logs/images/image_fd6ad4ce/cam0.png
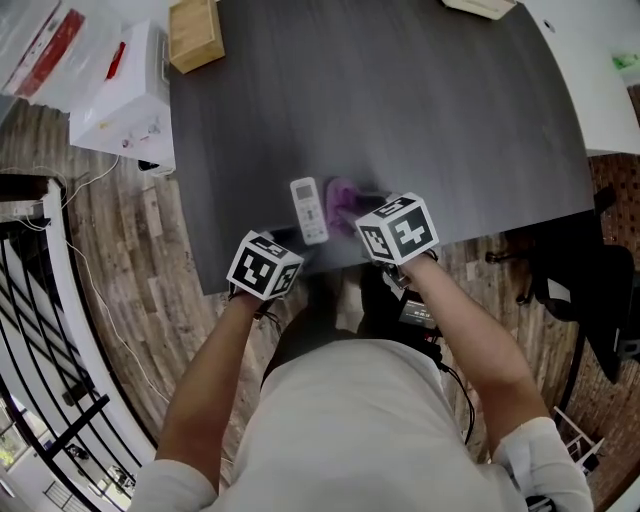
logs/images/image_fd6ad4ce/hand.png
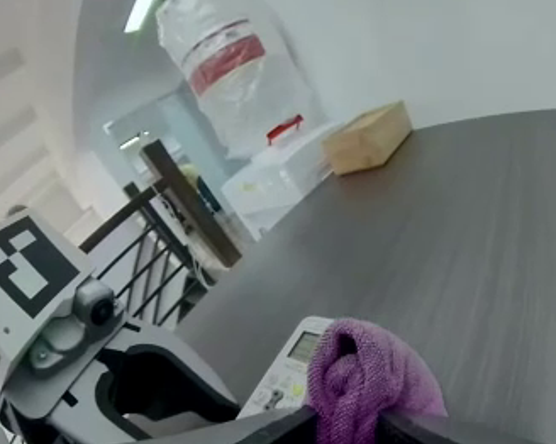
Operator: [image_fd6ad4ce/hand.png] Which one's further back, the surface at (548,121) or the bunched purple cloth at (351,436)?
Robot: The surface at (548,121), by depth.
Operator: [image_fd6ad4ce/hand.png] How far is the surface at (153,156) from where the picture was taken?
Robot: I'd say 186.3 centimetres.
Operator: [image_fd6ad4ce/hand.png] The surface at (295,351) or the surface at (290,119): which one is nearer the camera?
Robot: The surface at (295,351).
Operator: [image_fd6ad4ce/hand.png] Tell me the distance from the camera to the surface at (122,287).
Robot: 212.6 centimetres from the camera.
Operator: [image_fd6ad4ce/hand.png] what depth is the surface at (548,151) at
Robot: I'd say 23.4 centimetres.
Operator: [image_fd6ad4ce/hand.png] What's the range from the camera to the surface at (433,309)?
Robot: I'd say 15.5 centimetres.
